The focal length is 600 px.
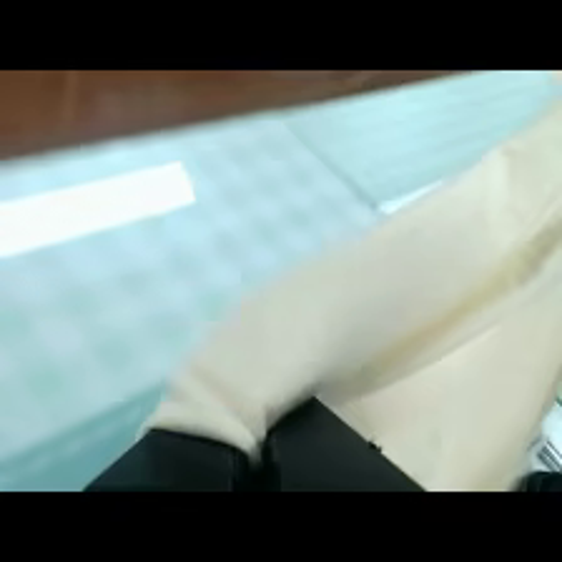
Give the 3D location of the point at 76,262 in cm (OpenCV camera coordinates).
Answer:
(-22.0, -3.4, 71.5)

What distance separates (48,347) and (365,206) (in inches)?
23.23

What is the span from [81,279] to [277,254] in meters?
0.283

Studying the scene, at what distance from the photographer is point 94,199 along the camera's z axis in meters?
0.791

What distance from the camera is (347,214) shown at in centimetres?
98.5

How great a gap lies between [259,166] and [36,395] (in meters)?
0.532

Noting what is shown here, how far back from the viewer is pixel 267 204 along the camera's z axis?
0.920 metres

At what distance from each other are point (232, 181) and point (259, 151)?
0.349 ft

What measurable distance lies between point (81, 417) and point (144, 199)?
0.340 meters

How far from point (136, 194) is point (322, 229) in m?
0.289

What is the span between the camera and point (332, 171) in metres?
1.045

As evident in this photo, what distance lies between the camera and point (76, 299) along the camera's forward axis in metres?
0.681

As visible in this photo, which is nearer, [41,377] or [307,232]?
[41,377]

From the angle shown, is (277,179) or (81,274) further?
(277,179)

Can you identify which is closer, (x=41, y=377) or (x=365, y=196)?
(x=41, y=377)

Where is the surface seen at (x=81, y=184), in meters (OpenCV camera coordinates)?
(-0.239, -0.141, 0.798)

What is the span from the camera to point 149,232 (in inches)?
31.21

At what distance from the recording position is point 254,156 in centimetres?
98.4

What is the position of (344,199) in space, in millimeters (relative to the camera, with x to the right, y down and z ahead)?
(139, -153, 1007)

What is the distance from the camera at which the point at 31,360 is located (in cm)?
61.2

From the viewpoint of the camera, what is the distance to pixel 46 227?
2.404 ft
